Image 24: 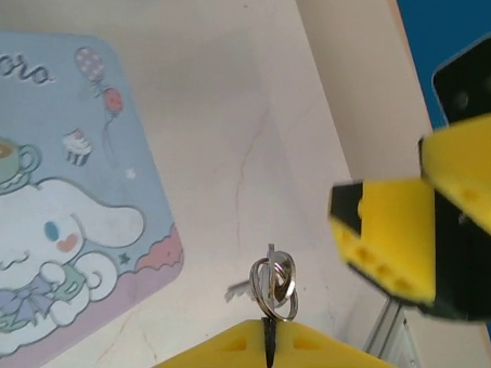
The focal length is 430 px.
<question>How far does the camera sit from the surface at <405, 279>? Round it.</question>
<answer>0.17 meters</answer>
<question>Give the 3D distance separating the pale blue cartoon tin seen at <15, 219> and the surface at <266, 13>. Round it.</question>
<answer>0.45 meters</answer>
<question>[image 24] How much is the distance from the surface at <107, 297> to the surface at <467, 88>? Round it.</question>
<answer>0.19 meters</answer>
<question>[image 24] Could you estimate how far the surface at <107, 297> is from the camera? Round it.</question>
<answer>0.19 meters</answer>
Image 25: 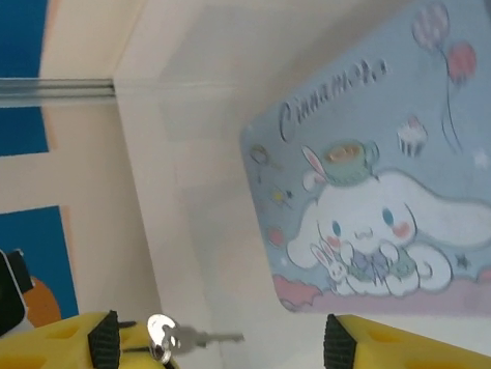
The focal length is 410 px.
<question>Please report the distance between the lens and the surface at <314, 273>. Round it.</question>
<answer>0.24 meters</answer>
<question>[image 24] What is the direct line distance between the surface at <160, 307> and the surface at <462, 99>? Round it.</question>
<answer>0.23 meters</answer>
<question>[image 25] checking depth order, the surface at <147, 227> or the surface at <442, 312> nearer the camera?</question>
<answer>the surface at <442, 312></answer>
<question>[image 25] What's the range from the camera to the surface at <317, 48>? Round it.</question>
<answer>0.32 meters</answer>
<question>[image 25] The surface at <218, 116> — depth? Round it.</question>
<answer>0.46 meters</answer>
